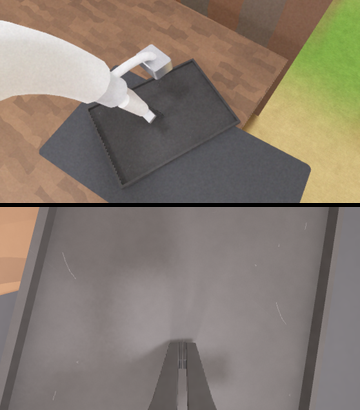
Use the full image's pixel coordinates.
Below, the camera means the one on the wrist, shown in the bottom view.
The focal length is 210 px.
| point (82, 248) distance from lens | 12.6 centimetres |
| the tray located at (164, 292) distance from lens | 13.4 centimetres |
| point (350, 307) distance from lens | 16.3 centimetres |
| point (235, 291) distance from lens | 14.3 centimetres |
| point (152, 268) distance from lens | 13.3 centimetres |
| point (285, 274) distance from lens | 15.1 centimetres |
